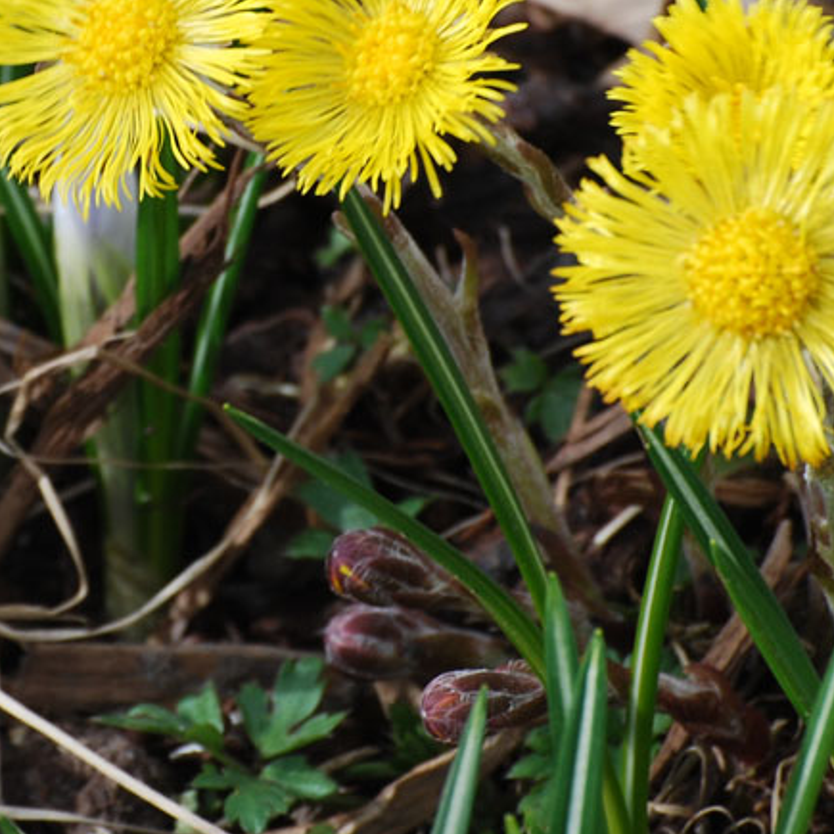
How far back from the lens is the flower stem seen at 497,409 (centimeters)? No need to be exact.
19 centimeters
